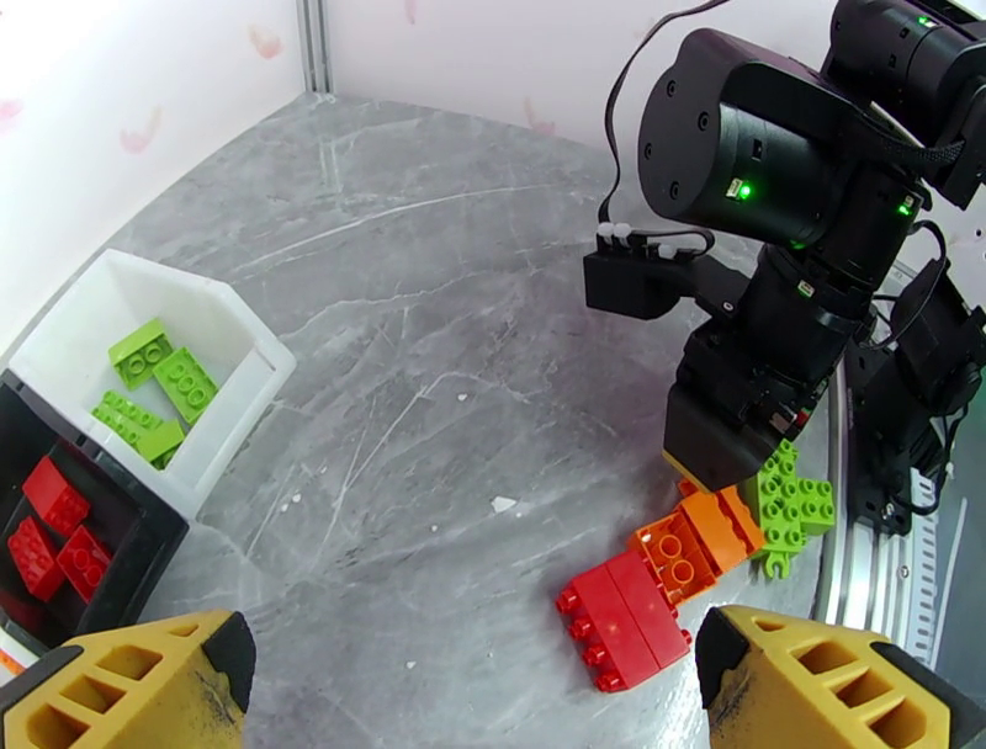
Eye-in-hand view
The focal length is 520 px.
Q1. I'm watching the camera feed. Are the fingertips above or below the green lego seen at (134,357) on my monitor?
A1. below

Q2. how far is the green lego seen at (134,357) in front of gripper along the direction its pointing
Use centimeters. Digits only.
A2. 22.4

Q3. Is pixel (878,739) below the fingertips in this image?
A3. yes

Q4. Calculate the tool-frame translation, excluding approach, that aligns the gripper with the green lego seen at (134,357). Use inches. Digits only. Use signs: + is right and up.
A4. (-9.7, -1.4)

